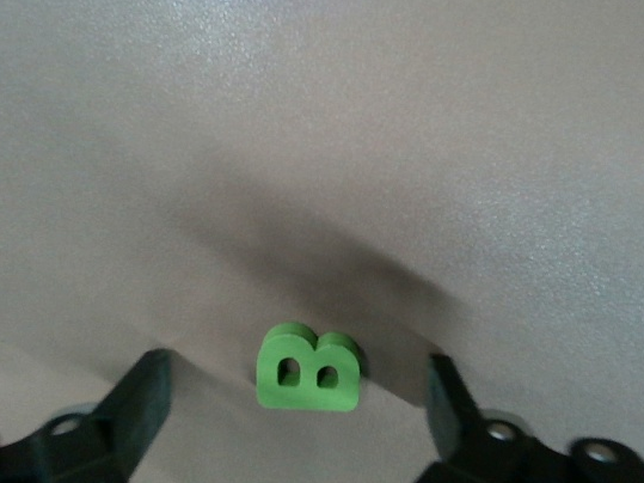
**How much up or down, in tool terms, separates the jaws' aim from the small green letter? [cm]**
Up by 1.4 cm

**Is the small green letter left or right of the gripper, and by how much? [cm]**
Right by 0.4 cm

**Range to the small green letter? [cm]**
13.9 cm

